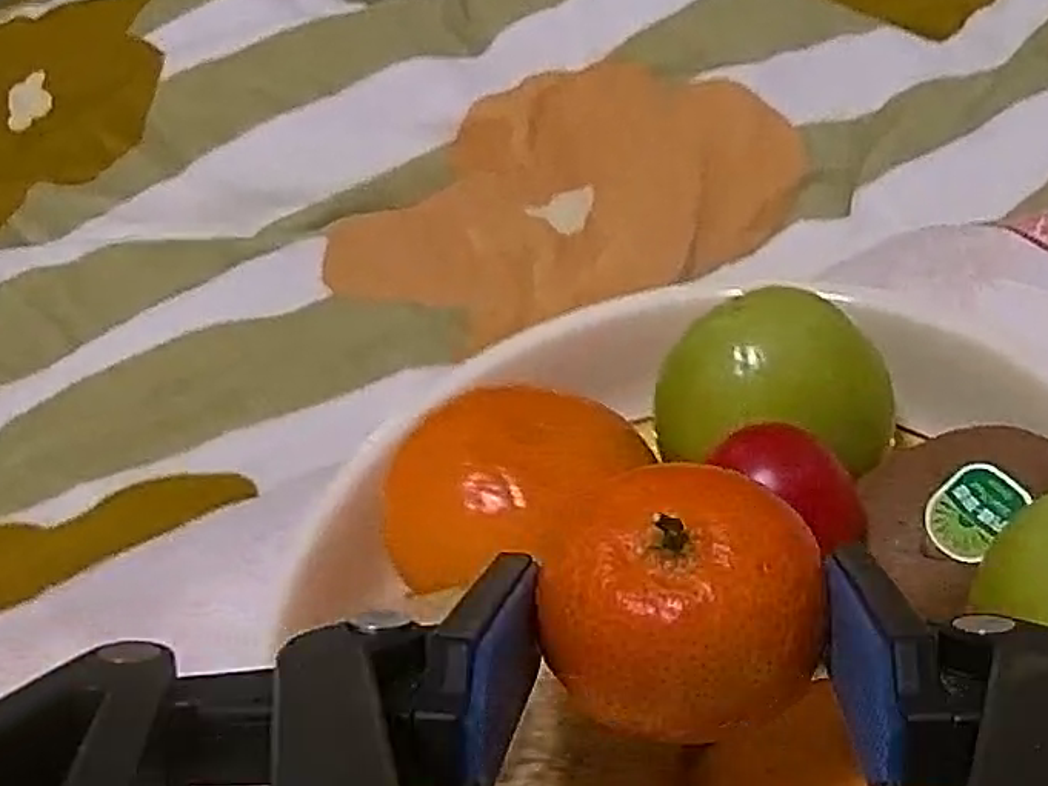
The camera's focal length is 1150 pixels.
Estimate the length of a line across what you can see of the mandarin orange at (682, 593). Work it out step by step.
Real span ≈ 3.6 cm
Endpoints: (682, 465), (682, 745)
Span in the image = 745 - 465 = 280 px
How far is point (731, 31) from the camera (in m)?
0.724
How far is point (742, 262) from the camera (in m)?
0.620
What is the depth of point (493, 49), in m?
0.753
